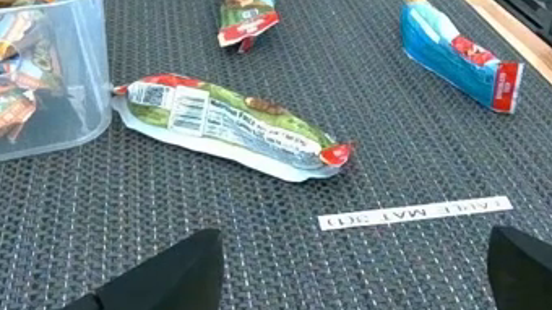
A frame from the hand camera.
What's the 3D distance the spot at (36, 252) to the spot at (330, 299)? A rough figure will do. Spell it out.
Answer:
Thirteen centimetres
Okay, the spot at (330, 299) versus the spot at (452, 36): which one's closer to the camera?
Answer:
The spot at (330, 299)
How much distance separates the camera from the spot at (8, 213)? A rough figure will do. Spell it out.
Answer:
Twenty-five centimetres
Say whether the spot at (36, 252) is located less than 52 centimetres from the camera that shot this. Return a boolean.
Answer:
True
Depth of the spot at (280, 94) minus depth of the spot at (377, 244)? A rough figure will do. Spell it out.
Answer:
Nine centimetres
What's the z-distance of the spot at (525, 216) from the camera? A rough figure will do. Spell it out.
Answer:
Twenty-six centimetres
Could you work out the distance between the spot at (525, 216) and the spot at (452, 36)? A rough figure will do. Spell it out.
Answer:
Fourteen centimetres
